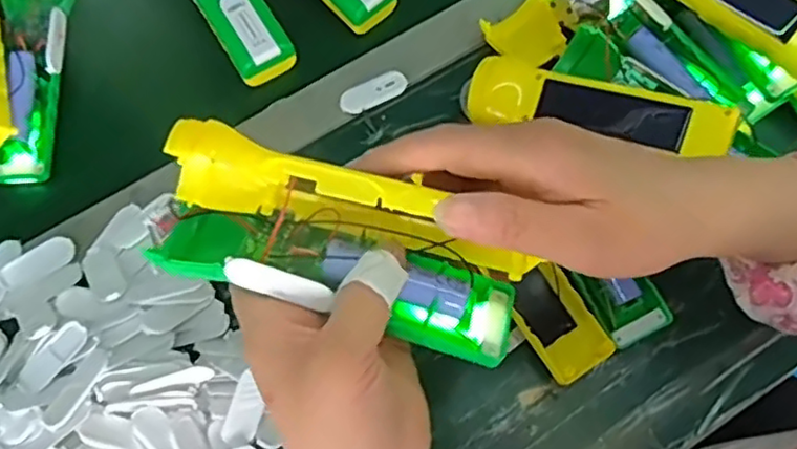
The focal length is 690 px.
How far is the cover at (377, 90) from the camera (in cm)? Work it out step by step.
Opposite edges: (339, 108), (406, 77)
Real span: about 5.2 cm
Span in pixels = sqrt((406 - 339)^2 + (108 - 77)^2) = 74 px
Distance = focal length * real span / span in pixels = 690 * 5.2 / 74 = 48.5 cm
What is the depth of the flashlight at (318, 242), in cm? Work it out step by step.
Opposite edges: (163, 150), (539, 262)
Real span: about 17.3 cm
Span in pixels = sqrt((539 - 163)^2 + (262 - 150)^2) = 392 px
Distance = focal length * real span / span in pixels = 690 * 17.3 / 392 = 30.5 cm
